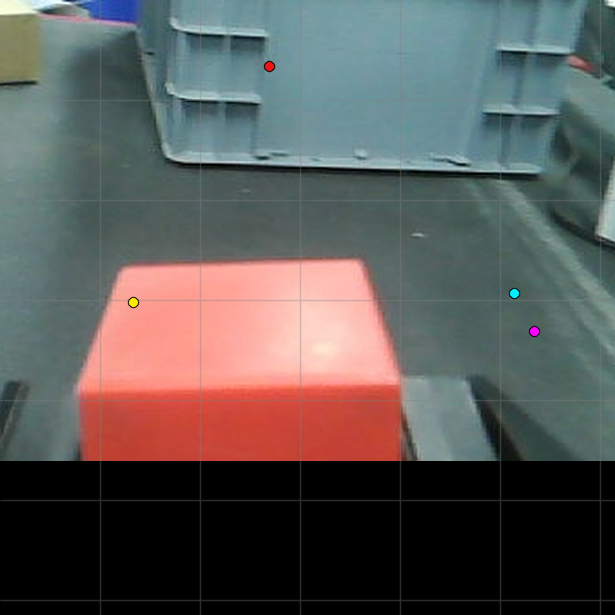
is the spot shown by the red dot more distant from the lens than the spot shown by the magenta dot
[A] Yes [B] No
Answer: [A] Yes
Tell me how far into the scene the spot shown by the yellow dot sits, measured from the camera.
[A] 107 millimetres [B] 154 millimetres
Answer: [A] 107 millimetres
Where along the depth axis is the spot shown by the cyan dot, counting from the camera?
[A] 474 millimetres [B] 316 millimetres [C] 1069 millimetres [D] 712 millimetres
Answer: [D] 712 millimetres
